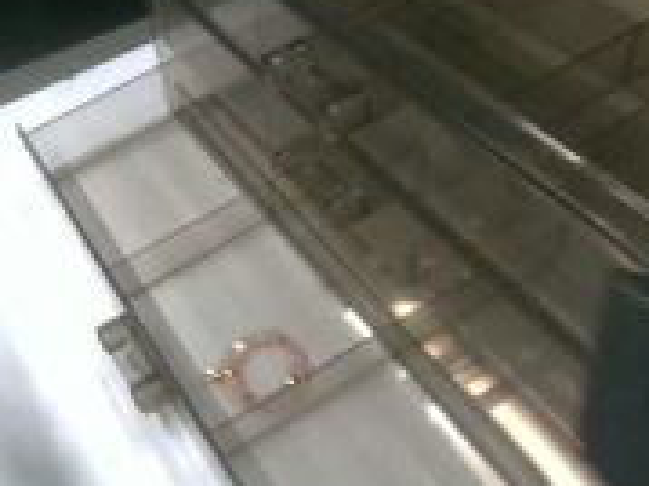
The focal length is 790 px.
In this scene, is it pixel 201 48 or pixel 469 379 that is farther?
pixel 201 48

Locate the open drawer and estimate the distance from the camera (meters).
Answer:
(328, 469), 0.226 meters

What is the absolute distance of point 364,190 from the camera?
216 millimetres

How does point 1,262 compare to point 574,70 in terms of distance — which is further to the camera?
point 1,262

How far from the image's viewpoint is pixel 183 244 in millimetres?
283

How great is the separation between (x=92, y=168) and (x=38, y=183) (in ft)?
0.078

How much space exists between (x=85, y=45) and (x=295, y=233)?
3.543 ft

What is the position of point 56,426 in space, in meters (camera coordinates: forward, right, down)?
(0.237, -0.084, 0.058)

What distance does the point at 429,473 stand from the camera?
0.225m

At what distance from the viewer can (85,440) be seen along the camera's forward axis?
23.4cm

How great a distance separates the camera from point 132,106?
0.316m

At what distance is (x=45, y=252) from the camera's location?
285 mm

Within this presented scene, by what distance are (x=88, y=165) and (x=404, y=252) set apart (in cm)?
15.7

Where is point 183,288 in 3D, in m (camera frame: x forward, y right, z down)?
(0.270, -0.049, 0.016)

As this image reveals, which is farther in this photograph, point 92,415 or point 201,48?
point 201,48

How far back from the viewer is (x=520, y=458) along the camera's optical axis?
22.5 cm

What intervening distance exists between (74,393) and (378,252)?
0.107 m

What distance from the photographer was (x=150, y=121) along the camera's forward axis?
0.325 meters
